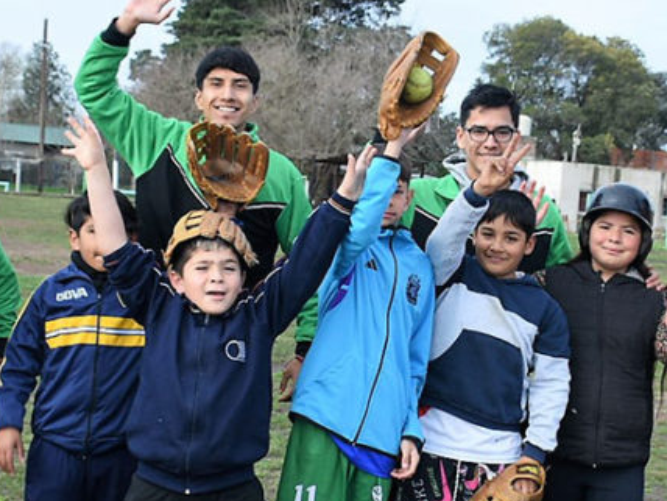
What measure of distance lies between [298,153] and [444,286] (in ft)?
103

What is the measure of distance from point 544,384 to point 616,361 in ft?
0.92

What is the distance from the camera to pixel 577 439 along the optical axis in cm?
412

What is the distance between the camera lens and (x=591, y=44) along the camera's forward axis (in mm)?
58603

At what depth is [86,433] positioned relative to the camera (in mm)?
4056

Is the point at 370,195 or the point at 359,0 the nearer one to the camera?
the point at 370,195

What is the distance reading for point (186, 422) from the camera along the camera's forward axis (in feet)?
12.1

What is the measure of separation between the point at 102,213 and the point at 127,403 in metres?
0.77

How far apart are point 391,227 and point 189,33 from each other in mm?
44907

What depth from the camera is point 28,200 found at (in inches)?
1856

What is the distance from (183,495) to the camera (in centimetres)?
369

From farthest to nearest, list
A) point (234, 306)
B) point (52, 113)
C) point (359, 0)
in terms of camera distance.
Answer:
point (52, 113), point (359, 0), point (234, 306)

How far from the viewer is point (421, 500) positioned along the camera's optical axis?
4.13 metres

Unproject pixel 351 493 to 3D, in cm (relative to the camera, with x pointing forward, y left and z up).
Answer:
(398, -6, -84)

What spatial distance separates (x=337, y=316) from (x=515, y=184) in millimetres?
1048

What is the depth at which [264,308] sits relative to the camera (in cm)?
385

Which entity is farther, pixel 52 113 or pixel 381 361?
pixel 52 113

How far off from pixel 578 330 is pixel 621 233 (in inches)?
15.3

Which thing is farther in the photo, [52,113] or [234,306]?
[52,113]

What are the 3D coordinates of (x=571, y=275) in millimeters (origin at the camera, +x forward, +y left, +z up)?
(4322, -901, -94)

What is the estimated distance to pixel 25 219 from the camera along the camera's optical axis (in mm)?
32780

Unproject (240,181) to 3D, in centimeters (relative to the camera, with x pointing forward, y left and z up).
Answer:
(417, 33, 25)

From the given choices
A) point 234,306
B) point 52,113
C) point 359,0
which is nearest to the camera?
point 234,306
